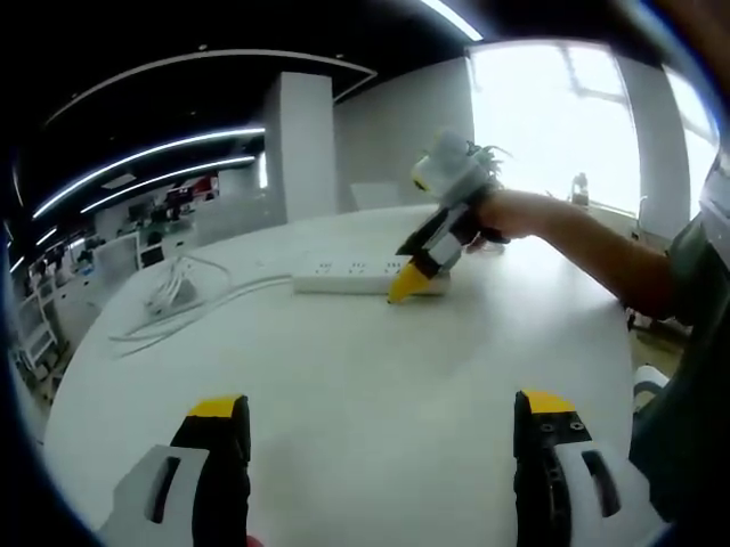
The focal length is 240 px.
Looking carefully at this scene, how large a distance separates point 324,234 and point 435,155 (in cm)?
45.4

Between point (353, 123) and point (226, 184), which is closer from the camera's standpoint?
point (353, 123)

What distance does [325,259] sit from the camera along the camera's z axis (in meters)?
0.34

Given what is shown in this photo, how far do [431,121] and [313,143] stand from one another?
5.876 feet

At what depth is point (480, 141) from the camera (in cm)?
202.0

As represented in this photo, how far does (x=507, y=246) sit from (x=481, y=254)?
111 millimetres

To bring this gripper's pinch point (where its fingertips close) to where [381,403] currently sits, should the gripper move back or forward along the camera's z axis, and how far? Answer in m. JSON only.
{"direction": "forward", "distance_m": 0.019}

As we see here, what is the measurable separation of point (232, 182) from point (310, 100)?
2.20m

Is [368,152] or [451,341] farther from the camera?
[368,152]

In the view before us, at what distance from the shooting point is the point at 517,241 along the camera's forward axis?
521 millimetres

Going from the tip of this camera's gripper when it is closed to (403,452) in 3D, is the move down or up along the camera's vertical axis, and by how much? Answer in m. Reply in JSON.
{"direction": "down", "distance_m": 0.043}

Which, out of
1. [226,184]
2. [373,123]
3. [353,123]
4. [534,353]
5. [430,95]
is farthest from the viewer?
[226,184]

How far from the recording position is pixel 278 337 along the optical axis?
0.701 feet

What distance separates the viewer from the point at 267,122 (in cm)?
290.5

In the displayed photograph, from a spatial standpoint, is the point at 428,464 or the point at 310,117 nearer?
the point at 428,464

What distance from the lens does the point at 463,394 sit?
144mm

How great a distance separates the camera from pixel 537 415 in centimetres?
7.3

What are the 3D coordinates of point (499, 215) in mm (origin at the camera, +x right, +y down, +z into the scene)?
(136, -74, 232)

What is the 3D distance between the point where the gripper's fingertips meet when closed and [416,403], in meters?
0.04

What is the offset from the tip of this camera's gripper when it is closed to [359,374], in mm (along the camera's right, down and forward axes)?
(-8, 17, 46)

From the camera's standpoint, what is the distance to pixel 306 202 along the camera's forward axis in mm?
3314

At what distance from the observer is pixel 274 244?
1.870 ft

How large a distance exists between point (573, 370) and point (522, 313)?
9.7 centimetres

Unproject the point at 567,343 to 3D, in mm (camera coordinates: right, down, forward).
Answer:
(184, 58, 171)

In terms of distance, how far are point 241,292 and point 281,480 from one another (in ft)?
0.92

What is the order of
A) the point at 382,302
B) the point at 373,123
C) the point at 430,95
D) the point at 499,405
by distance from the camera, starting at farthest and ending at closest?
the point at 373,123, the point at 430,95, the point at 382,302, the point at 499,405

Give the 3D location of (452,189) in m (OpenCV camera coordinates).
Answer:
(0.086, -0.103, 0.243)
